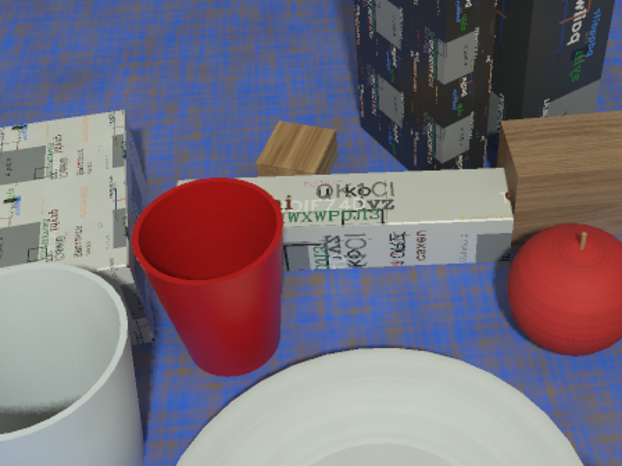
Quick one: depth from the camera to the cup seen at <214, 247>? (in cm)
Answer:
49.4 cm.
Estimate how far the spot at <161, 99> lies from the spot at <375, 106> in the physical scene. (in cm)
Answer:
16.7 cm.
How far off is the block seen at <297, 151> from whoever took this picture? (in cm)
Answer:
57.9 cm.
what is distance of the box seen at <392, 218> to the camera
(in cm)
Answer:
51.0 cm.
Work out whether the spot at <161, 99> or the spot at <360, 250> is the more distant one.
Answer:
The spot at <161, 99>.
